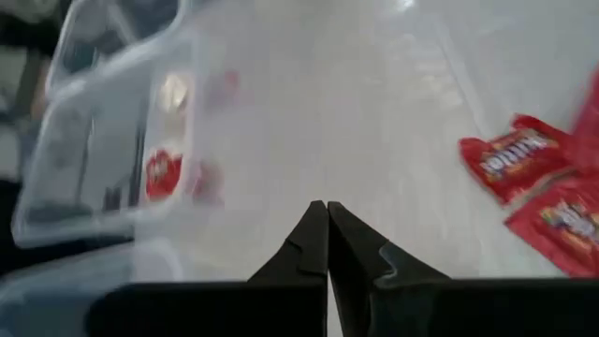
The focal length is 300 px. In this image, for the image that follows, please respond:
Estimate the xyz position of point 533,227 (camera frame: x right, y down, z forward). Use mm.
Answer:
(192, 48, 245)

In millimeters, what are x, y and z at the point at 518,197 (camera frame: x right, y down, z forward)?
(187, 24, 256)

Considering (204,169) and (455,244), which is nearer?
(455,244)

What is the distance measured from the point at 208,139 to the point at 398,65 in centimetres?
28.4

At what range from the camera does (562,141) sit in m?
0.235

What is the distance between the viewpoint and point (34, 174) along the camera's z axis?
1.136ft

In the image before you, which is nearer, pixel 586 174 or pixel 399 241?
pixel 586 174

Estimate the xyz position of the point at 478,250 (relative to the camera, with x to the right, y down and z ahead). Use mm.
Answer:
(156, 71, 261)

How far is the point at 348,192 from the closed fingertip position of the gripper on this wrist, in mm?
227

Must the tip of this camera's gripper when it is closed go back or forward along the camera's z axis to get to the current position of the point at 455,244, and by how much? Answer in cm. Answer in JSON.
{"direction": "forward", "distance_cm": 16.1}

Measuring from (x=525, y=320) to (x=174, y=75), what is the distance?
0.607 m

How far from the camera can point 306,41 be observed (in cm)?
43.5

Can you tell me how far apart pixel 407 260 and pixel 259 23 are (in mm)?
509

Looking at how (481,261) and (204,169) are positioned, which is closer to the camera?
(481,261)

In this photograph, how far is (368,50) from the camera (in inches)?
15.09

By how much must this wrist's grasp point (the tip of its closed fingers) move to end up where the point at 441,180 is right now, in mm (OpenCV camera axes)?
(128, -7, 185)

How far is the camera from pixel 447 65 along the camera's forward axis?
32.9 cm

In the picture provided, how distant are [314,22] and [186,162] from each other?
11.02 inches

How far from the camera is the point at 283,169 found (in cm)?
38.0

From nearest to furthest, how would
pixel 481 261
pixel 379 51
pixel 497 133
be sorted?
pixel 481 261 < pixel 497 133 < pixel 379 51

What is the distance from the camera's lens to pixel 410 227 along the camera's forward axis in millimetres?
292

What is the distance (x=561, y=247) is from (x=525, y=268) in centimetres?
3.0

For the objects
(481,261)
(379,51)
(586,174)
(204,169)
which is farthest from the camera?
(204,169)

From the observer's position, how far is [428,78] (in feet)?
1.098

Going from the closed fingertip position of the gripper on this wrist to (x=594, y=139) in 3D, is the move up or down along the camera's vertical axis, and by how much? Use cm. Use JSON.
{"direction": "up", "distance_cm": 4.1}

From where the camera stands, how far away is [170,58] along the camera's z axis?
580 mm

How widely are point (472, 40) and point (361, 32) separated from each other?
0.133 m
